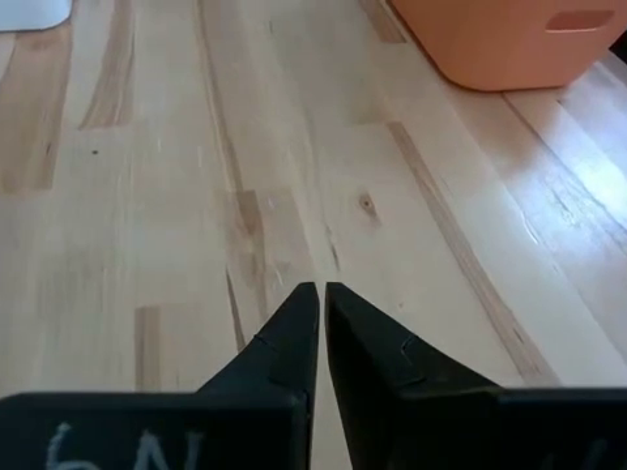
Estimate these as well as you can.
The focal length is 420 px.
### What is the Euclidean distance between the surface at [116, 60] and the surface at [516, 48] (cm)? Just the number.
27.8

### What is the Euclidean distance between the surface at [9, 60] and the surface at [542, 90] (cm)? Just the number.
39.5

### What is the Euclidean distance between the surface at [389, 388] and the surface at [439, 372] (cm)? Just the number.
0.8

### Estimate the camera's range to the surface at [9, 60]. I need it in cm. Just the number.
28.5

